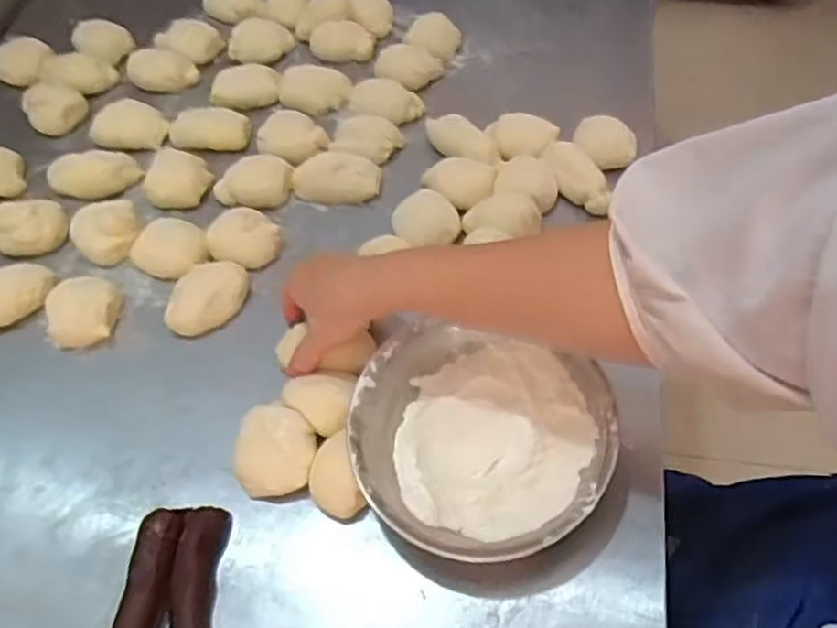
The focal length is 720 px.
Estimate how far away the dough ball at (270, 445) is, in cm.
54.3
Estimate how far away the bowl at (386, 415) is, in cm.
53.3
